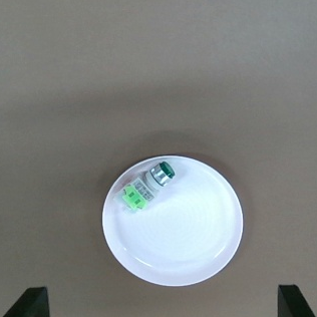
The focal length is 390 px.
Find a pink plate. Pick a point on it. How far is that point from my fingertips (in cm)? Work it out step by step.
Where the fingertips would meet: at (163, 293), depth ~ 16.4 cm
Pink plate: at (186, 246), depth ~ 52.8 cm
Forward = object depth - fingertip depth = 52.8 - 16.4 = 36.4 cm
Right of the fingertips ~ 0.8 cm
Down from the fingertips ~ 6.8 cm
Distance = sqrt(forward**2 + right**2 + down**2) = sqrt(36.4**2 + 0.8**2 + 6.8**2) = 37.0 cm
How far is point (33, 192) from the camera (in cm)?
52.3
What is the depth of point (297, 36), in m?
0.46
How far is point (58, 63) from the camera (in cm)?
48.0
